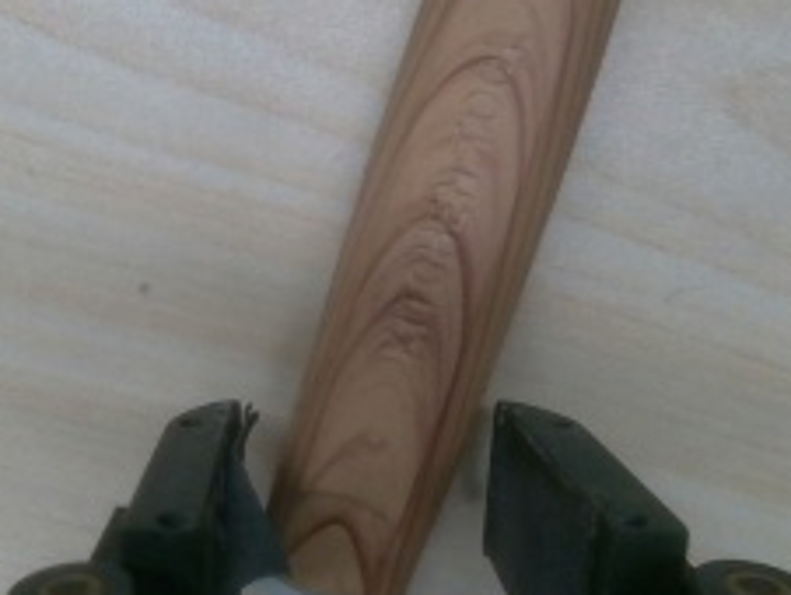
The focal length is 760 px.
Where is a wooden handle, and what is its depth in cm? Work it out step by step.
Position in the image: (502, 61)
Endpoints: (346, 253), (509, 307)
Size in the image = sqrt((509 - 346)^2 + (307 - 253)^2) = 172 px
Actual size: about 1.9 cm
Distance = focal length * actual size / size in the image = 760 * 1.9 / 172 = 8.4 cm
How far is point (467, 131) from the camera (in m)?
0.081
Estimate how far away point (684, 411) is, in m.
0.118
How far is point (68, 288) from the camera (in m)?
0.118
